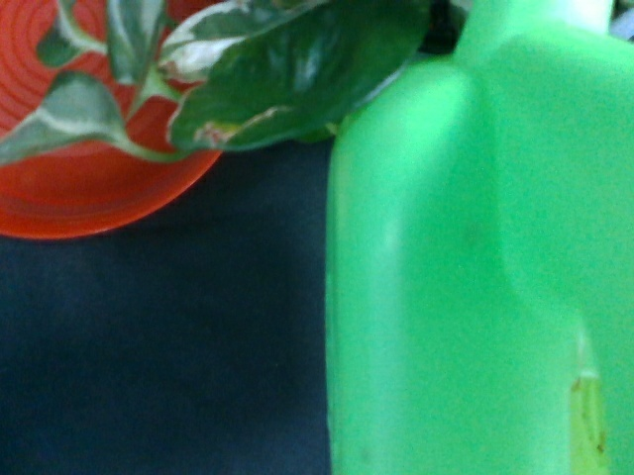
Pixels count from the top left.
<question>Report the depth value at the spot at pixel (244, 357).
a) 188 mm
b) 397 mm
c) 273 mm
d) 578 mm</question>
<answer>c) 273 mm</answer>
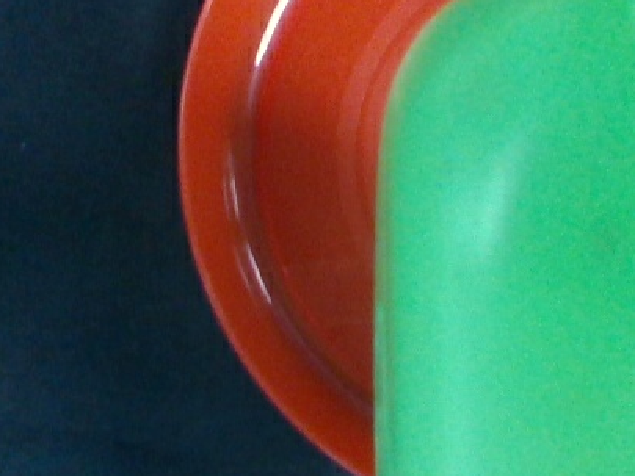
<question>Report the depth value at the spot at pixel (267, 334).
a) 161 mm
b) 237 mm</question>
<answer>b) 237 mm</answer>
